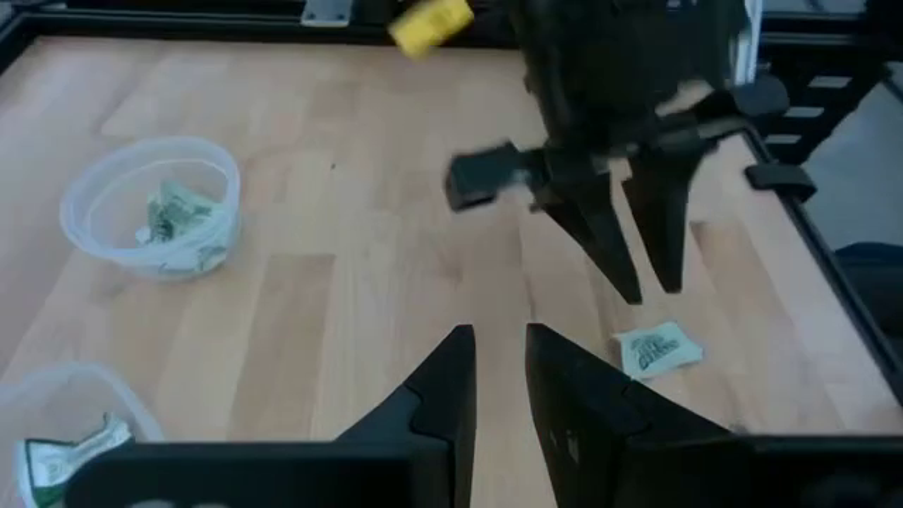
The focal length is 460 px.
Input: Need the vertical delta between the gripper's pointing axis and the sachet @ (x=71, y=452) in gripper coordinates. Round it.
Output: 13 cm down
Input: To get my fingers lined up with the sachet @ (x=71, y=452), which way and how far do I move sideways? Round it.
Output: 22 cm to the left
Input: How far ahead of the fingertips, along the approach axis, is the sachet @ (x=71, y=452)? Round it.
Output: ~10 cm
